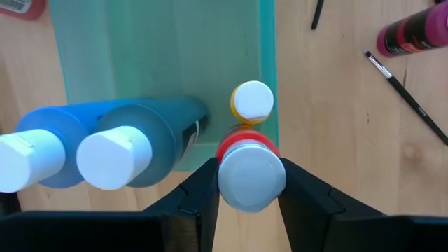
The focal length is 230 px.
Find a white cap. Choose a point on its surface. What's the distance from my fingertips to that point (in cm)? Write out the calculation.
Where the fingertips would meet: at (247, 167), depth ≈ 11.0 cm
White cap: at (31, 148), depth ≈ 10.9 cm
Ahead = object depth - fingertip depth = 10.9 - 11.0 = -0.1 cm
Right of the fingertips ≈ -10.4 cm
Down from the fingertips ≈ -0.9 cm
Total distance = √(ahead² + right² + down²) = √((-0.1)² + (-10.4)² + (-0.9)²) = 10.4 cm
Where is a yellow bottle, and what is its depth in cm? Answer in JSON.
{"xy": [253, 95], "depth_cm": 15.3}
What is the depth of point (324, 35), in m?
0.236
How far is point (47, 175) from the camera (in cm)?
11.7
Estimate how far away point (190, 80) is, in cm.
25.3
